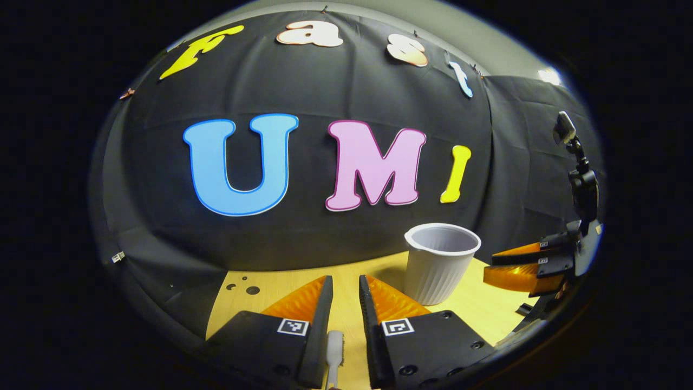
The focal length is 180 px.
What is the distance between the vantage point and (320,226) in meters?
0.51

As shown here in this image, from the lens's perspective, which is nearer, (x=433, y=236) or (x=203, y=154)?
(x=203, y=154)

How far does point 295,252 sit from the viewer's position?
20.09 inches

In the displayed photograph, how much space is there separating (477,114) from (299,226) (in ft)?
3.33

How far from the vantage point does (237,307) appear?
1.120ft

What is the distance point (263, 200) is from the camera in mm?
414

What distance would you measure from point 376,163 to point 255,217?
38.7 cm

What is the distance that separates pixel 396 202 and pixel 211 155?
0.58 meters

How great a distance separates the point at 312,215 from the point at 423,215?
0.44 meters

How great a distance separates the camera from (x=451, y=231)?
469 millimetres

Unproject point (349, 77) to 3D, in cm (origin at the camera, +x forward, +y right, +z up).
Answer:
(36.9, 1.0, 38.5)

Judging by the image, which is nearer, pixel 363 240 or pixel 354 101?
pixel 354 101

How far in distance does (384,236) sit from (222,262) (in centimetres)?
58.9

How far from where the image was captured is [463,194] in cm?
72.8

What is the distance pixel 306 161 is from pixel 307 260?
363 mm

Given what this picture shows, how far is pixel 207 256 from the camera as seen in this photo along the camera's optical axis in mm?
407

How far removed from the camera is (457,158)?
626 millimetres

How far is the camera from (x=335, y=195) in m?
0.49

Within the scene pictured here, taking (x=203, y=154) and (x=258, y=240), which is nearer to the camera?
(x=203, y=154)

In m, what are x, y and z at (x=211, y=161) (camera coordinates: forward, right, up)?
(0.330, -0.337, 0.108)

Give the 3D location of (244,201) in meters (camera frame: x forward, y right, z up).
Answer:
(0.393, -0.260, -0.008)
